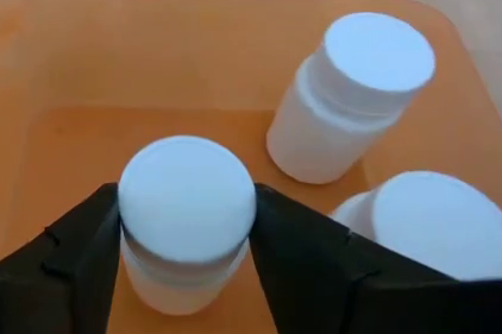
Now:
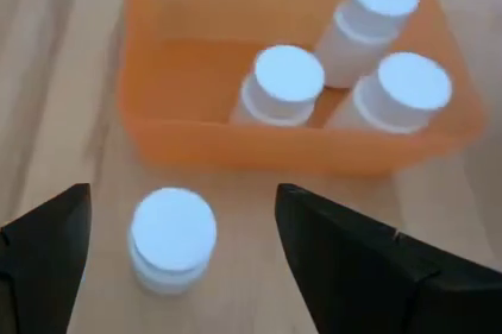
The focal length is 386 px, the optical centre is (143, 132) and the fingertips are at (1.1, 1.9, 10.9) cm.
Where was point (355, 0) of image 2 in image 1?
[327, 59]
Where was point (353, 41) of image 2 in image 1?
[326, 122]
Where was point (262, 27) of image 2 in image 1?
[198, 92]
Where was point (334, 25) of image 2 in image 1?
[297, 94]
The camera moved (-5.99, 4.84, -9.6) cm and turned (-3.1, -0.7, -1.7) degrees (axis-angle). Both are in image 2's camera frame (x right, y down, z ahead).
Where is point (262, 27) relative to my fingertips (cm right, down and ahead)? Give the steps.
In image 1: (198, 92)
Lens distortion: small
Corrected for the turn = (198, 92) rotated by (3.1, 0.7, 1.7) degrees = (205, 72)
Shift in x = 205 - 262 = -57 px
Pixels from centre = 205 - 143 = 62 px
Depth = (focal length · move right - pixels from centre · move ahead) / shift = (386 · (-5.99) - 62 · (-9.6)) / (-57) = (-2312.14 - (-595.2)) / (-57) = -1716.94 / (-57) = 30.1 cm
Right of the camera = (x - centre x) · depth / focal length = (262 - 143) · 30.1 / 386 = 9.3 cm
Down from the camera = (y - centre y) · depth / focal length = (27 - 132) · 30.1 / 386 = -8.2 cm
From the fingertips = (right, down, depth) - fingertips = (9.3, -8.2, 30.1) - (1.1, 1.9, 10.9) = (8.2, -10.1, 19.2) cm
Is that point where the fingertips would close? no
